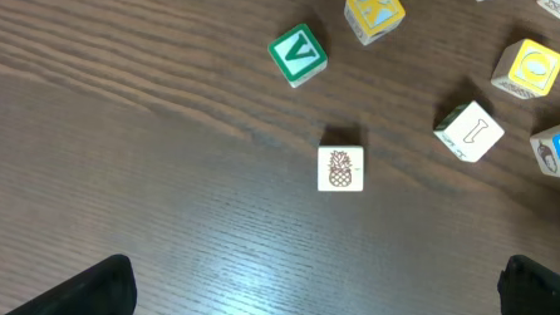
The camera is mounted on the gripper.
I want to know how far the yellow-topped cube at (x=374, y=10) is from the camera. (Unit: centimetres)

Approx. 27.2 cm

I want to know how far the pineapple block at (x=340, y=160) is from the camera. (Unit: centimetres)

Approx. 27.2 cm

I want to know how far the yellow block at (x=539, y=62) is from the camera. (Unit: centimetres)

Approx. 27.0 cm

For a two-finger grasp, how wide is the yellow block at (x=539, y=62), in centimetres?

Approx. 3.0 cm

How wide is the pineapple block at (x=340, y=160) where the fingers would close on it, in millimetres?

Approx. 30 mm

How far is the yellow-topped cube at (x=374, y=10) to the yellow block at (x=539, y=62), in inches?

Approx. 4.5 in

